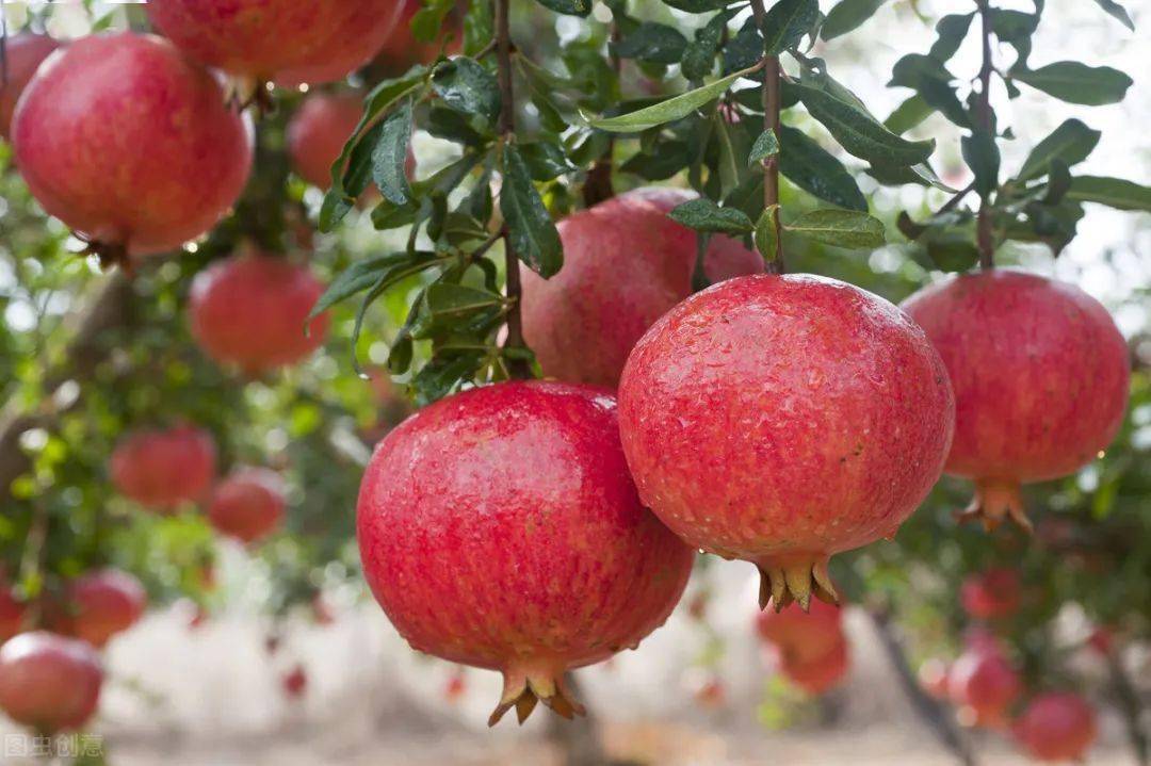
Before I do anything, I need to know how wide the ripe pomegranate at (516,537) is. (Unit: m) 0.091
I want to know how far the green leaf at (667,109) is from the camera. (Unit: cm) 48.8
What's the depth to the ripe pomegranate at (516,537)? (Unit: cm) 49.2
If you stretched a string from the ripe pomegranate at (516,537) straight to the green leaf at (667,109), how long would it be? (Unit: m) 0.128
